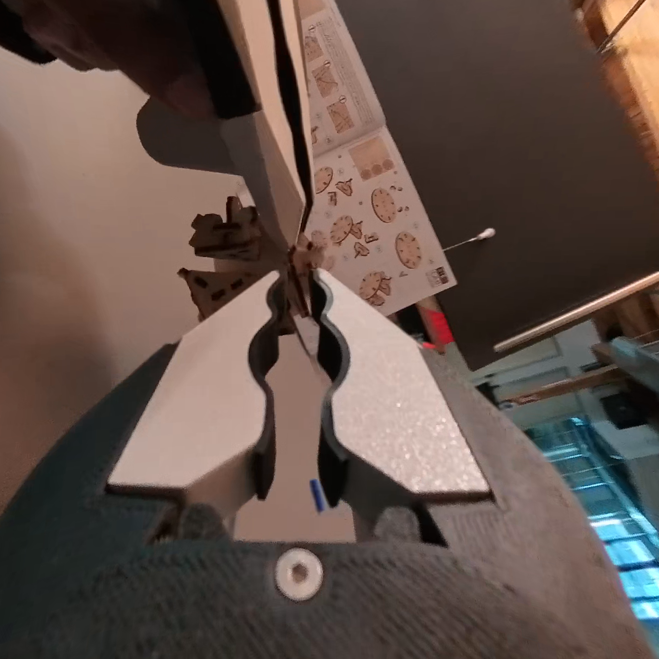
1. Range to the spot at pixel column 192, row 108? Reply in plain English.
The z-distance from the camera to the spot at pixel column 192, row 108 is 12.4 centimeters.
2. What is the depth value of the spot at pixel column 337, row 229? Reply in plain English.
The camera is separated from the spot at pixel column 337, row 229 by 39.6 centimeters.
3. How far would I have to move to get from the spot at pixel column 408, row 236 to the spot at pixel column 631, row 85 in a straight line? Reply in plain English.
distance from the spot at pixel column 408, row 236 to the spot at pixel column 631, row 85 is roughly 524.1 centimeters
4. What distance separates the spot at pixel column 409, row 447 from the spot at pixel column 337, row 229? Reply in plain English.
The spot at pixel column 409, row 447 and the spot at pixel column 337, row 229 sit about 34.6 centimeters from each other.
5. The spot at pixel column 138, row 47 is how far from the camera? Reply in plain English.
By my estimate, the spot at pixel column 138, row 47 is 11.2 centimeters from the camera.
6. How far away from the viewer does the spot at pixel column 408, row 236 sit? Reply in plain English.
Along the camera's viewing axis, the spot at pixel column 408, row 236 is 40.5 centimeters out.
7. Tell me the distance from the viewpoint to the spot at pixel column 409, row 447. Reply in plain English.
The spot at pixel column 409, row 447 lies at roughly 7.3 centimeters from the camera.
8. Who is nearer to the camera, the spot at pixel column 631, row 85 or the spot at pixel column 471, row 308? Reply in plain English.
Between the spot at pixel column 631, row 85 and the spot at pixel column 471, row 308, the one more in the foreground is the spot at pixel column 471, row 308.
